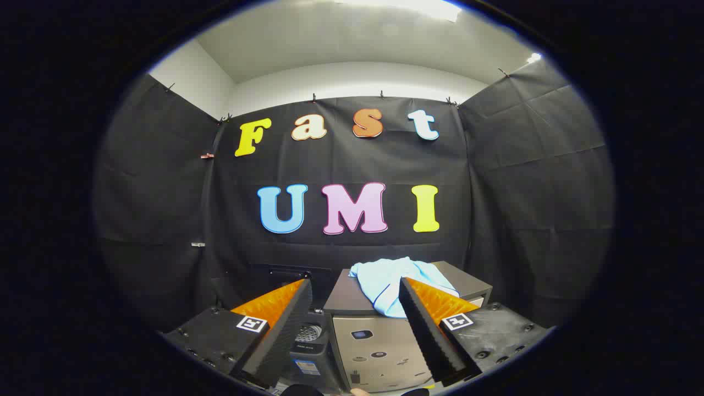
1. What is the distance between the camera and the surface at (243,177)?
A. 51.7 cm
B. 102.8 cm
B
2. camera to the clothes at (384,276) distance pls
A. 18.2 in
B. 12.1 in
A
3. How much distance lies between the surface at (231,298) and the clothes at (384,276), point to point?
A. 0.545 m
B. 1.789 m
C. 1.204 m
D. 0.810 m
C
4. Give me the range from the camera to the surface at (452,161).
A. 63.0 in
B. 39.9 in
B
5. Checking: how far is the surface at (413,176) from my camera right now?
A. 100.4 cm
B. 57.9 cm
A
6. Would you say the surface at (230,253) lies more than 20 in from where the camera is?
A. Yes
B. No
A
